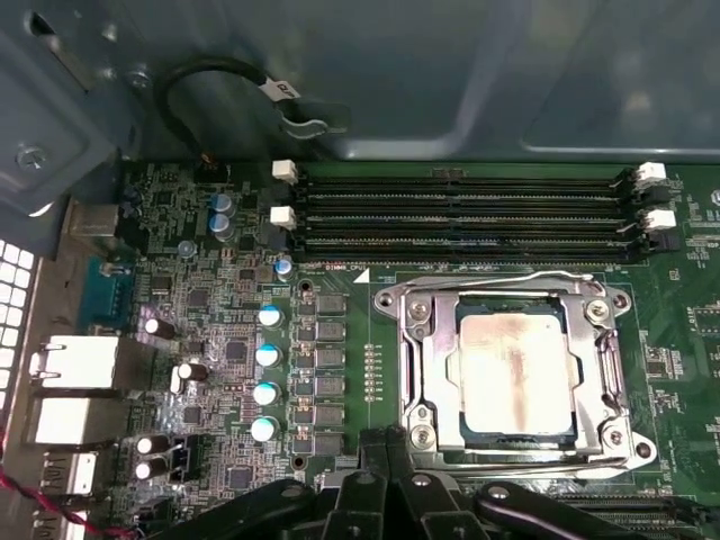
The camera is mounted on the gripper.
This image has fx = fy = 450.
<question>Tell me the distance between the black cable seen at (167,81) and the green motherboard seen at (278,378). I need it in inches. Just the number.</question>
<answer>4.3</answer>
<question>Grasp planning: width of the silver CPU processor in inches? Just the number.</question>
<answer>3.3</answer>
